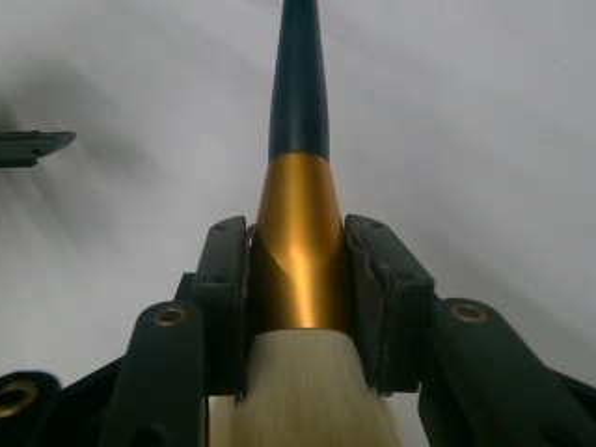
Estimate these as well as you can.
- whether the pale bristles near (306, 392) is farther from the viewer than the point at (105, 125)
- no
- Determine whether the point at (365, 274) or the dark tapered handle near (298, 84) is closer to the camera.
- the point at (365, 274)
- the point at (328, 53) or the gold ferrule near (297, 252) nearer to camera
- the gold ferrule near (297, 252)
